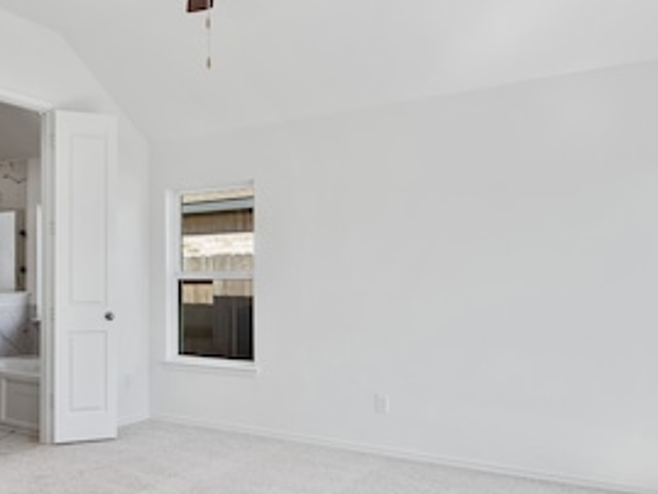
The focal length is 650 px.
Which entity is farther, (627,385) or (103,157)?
(103,157)

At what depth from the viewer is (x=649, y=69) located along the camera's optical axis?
404cm

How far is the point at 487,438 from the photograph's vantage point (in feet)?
14.2

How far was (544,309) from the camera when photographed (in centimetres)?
423

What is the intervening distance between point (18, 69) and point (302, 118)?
2.10 metres

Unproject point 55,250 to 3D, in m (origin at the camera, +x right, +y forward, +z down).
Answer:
(-2.07, 4.64, 0.03)

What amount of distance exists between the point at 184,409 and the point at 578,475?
2.95 metres

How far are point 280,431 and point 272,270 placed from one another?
49.1 inches

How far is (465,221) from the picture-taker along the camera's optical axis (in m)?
4.44

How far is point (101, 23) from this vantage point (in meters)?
4.53

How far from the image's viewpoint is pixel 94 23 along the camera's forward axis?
14.9 ft

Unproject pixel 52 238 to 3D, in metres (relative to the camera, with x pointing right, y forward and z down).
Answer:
(-2.10, 4.65, -0.06)

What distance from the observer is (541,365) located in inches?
166

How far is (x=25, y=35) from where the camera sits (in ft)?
14.8

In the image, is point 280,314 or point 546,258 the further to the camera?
point 280,314

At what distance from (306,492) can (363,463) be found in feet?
2.42

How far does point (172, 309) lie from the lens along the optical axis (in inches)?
218

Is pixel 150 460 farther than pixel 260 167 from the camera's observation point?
No

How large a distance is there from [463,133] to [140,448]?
10.2ft

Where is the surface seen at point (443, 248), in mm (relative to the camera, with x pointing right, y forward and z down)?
(716, 4499, 18)

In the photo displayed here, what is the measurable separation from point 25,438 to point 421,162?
11.7ft
